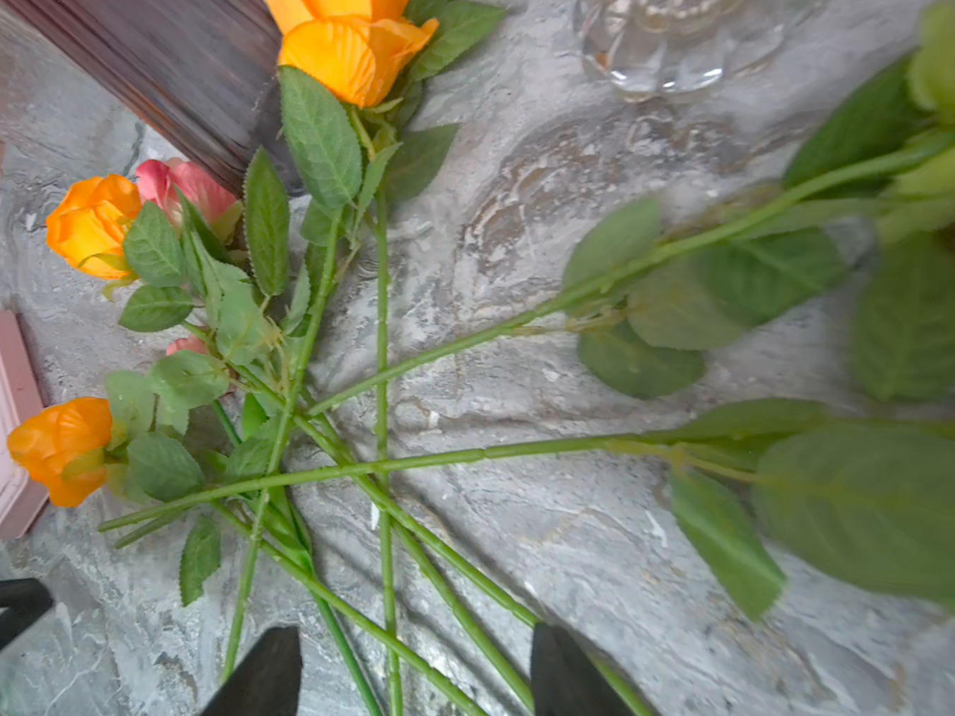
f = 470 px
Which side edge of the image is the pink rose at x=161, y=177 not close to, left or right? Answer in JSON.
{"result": "right"}
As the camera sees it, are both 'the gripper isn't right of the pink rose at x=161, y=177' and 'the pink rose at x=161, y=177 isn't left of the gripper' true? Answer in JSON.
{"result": "no"}
